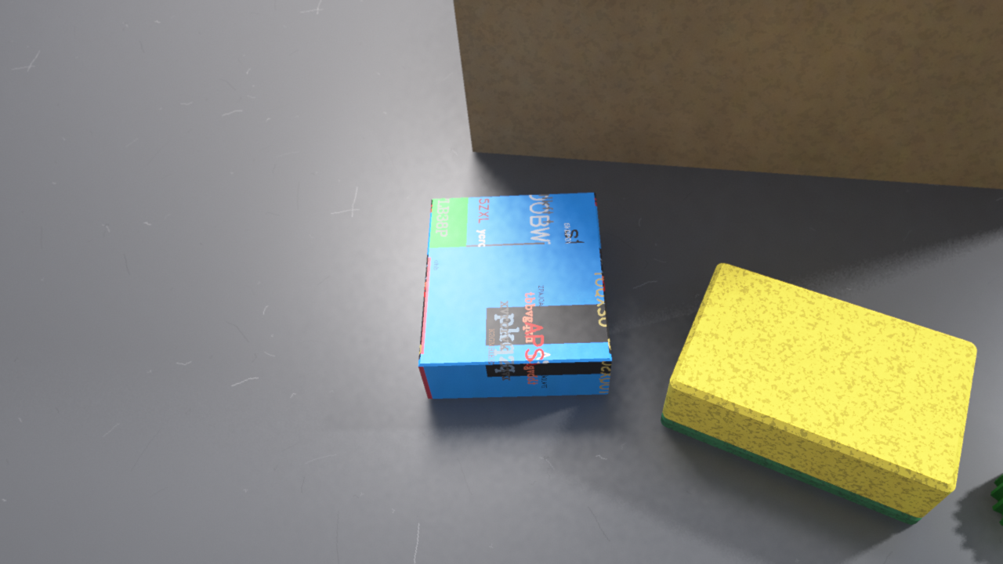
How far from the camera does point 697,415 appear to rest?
27.0cm

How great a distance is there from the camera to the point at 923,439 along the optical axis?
24.4cm

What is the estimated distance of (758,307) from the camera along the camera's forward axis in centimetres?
27.8

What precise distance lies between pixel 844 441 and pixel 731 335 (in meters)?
0.051

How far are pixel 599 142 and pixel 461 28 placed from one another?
0.087 m

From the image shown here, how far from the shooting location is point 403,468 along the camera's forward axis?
0.285 meters

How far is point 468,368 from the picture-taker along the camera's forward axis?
0.281 m

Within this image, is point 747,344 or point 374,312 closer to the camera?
point 747,344

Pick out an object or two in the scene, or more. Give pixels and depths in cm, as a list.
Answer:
- sponge (824, 392): 25.6 cm

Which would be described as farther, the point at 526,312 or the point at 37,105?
the point at 37,105

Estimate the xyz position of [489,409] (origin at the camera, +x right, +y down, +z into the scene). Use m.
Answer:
(-0.005, 0.050, 0.297)

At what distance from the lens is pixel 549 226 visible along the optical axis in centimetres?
31.5

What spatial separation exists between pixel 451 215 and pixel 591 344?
87 mm

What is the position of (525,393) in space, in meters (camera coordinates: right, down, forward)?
(0.009, 0.044, 0.297)

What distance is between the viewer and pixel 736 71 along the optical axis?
12.61 inches

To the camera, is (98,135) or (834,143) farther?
(98,135)

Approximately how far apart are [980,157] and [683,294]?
149mm

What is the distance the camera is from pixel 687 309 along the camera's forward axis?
12.57 inches
